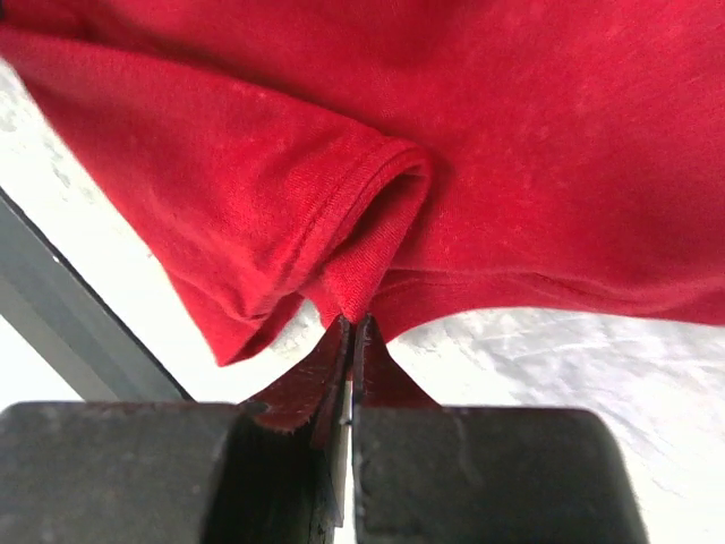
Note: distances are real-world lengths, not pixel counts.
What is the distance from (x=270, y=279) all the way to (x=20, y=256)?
23.6 centimetres

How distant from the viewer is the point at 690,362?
14.4 cm

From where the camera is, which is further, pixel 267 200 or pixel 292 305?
pixel 292 305

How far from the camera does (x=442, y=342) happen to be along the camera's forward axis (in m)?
0.182

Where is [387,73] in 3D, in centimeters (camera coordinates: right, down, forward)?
(0.5, -5.8, 13.2)

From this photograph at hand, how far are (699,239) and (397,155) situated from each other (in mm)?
86

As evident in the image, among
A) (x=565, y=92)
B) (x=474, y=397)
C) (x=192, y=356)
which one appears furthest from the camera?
(x=192, y=356)

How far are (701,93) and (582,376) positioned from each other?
0.100 meters

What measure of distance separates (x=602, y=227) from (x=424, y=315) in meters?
0.068

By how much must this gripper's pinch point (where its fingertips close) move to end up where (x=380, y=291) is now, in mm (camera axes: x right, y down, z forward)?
(8, -10, 14)

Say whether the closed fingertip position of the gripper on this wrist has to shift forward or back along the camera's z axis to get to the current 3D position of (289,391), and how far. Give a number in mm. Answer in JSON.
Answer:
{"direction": "back", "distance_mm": 65}

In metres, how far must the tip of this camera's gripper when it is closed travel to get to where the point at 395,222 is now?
0.037

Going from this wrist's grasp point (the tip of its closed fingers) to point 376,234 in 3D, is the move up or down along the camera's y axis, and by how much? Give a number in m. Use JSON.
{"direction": "up", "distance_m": 0.030}

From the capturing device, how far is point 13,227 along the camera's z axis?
275 mm

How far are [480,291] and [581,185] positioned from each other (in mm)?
49

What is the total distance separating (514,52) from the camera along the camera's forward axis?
0.118m

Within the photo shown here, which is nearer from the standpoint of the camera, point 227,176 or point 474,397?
point 227,176

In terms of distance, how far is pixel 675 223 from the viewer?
0.391 feet

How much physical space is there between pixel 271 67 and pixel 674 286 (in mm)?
138

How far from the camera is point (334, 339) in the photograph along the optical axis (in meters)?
0.119

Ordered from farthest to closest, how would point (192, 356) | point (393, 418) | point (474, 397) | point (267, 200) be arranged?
point (192, 356) → point (474, 397) → point (267, 200) → point (393, 418)

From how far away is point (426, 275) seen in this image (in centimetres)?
15.6

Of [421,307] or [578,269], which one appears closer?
[578,269]

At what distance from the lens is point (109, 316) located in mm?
280

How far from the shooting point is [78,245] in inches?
10.10

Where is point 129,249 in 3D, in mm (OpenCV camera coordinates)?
(-130, -11, 238)

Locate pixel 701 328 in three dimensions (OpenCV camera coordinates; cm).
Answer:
(10.3, 1.8, 13.8)
